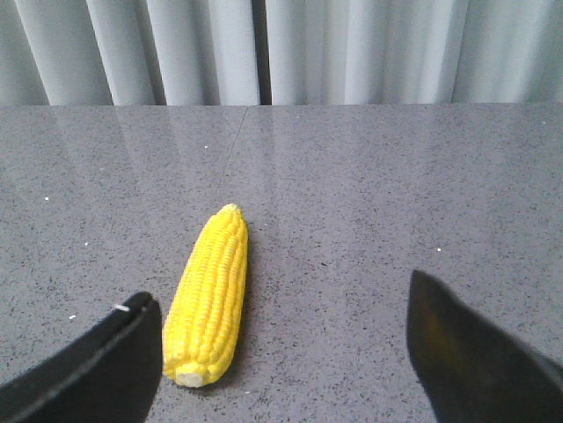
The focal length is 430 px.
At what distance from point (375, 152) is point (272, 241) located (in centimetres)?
21.1

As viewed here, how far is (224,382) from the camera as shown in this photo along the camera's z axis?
0.980 ft

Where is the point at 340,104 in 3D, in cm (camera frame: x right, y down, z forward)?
(9.9, -15.4, 69.2)

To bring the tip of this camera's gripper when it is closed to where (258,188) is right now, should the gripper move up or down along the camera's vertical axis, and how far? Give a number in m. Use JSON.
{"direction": "up", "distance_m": 0.047}

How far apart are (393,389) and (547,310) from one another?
0.145m

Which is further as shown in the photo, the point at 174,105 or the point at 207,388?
the point at 174,105

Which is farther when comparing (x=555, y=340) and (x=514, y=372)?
(x=555, y=340)

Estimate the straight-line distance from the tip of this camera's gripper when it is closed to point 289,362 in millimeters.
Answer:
210

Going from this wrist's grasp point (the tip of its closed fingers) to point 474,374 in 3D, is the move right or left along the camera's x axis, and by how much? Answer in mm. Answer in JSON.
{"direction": "right", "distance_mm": 34}

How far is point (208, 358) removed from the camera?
0.274m

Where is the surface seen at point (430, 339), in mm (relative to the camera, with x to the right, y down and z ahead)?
(36, 32, 102)

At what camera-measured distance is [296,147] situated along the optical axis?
0.572m

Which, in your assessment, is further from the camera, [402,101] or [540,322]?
[402,101]

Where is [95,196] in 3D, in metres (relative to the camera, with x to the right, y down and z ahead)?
(-0.208, -0.005, 0.495)

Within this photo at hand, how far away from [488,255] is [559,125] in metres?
0.312

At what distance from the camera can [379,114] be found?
0.644m

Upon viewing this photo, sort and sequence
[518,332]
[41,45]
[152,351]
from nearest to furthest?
[152,351] → [518,332] → [41,45]

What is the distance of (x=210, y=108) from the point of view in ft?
2.254

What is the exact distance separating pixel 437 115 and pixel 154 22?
436 mm

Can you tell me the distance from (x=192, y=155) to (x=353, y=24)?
0.295 m

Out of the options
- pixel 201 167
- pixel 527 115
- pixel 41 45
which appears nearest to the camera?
pixel 201 167

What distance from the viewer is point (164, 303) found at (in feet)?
1.183

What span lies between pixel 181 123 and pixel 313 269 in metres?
0.360

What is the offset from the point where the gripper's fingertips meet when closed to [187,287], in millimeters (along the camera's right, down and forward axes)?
(-68, 30, 196)

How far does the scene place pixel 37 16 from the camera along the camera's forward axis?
0.646 meters

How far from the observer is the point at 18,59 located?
0.706 m

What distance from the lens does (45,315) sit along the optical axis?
0.353 meters
